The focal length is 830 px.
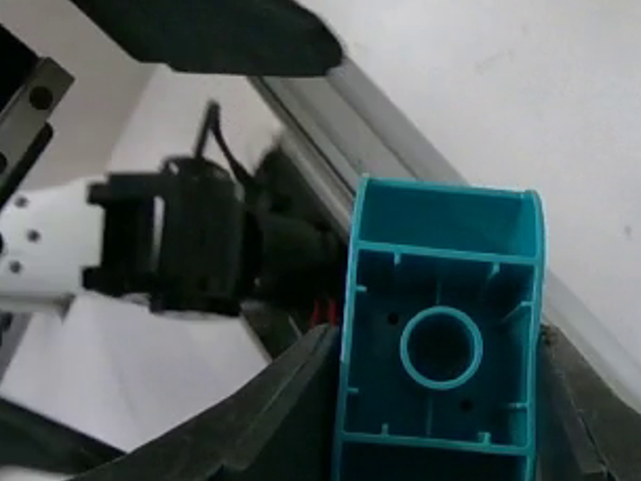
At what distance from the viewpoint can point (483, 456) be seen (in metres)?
0.131

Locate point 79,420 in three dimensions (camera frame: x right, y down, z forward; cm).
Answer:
(-21.3, 16.2, 79.1)

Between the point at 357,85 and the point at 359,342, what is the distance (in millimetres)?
447

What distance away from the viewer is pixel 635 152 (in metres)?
0.396

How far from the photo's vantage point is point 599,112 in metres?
0.416

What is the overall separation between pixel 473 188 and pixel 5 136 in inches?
5.02

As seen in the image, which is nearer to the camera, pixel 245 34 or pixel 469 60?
pixel 245 34

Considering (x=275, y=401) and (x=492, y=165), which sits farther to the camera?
(x=492, y=165)

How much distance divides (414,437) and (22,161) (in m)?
0.140

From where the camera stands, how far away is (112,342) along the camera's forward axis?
0.762 m

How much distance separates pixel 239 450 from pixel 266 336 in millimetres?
513

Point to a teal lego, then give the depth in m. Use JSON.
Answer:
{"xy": [439, 351], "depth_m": 0.139}

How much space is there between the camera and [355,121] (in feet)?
1.853

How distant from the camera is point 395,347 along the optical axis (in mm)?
138

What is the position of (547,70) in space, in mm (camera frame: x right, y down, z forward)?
(125, -94, 445)

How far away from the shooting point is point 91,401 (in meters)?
0.778

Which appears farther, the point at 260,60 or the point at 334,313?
the point at 334,313

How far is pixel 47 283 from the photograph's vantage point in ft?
1.533
